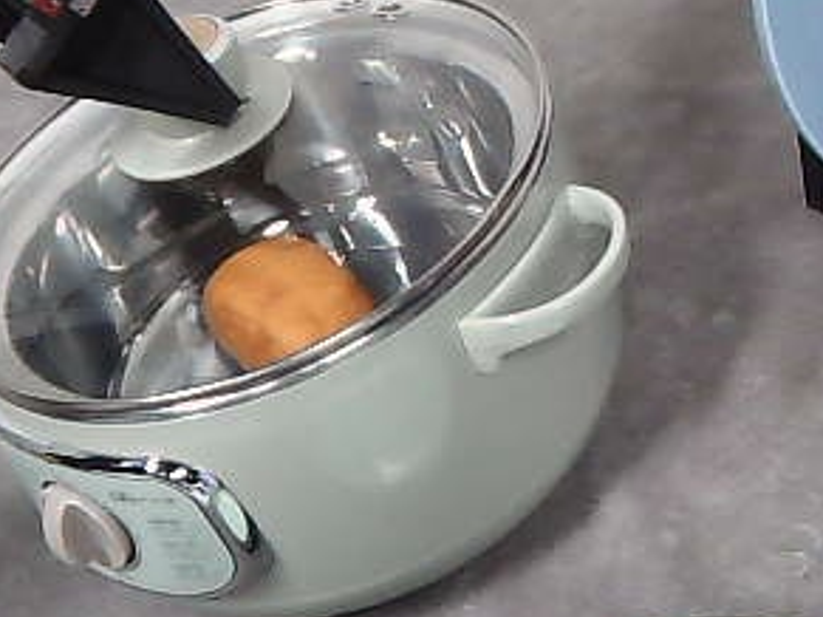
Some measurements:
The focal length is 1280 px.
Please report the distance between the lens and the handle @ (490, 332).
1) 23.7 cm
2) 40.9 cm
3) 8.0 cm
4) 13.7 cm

2

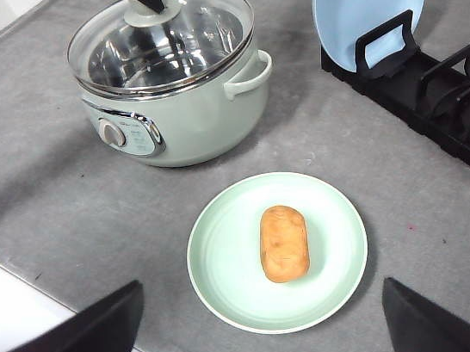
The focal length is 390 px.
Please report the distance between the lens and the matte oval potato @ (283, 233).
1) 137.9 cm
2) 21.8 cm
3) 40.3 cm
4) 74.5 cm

3

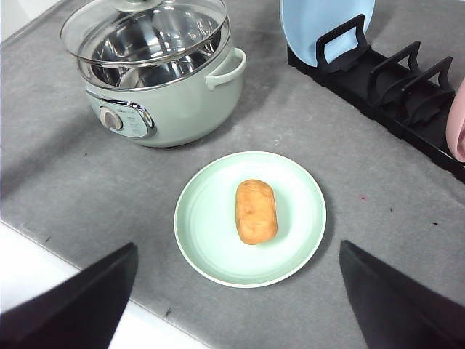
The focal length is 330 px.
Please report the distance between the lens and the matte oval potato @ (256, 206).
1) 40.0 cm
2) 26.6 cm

1

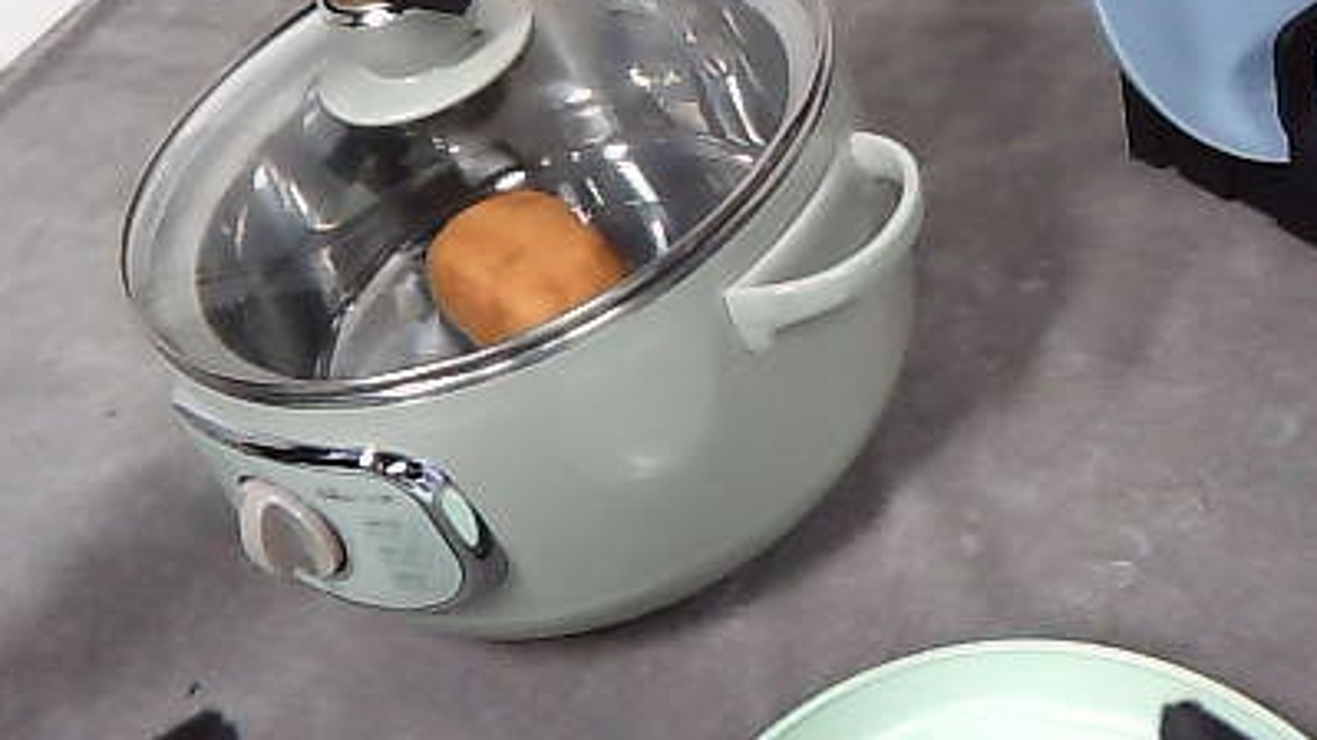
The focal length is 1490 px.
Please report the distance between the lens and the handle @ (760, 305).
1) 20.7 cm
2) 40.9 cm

2

